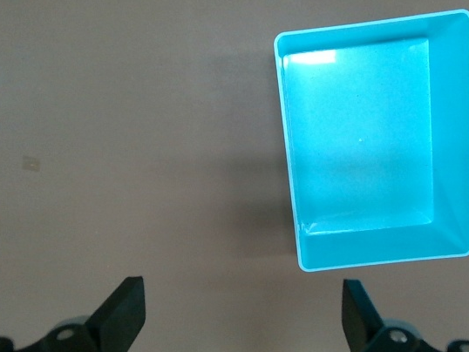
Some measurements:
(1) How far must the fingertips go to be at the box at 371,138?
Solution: 416 millimetres
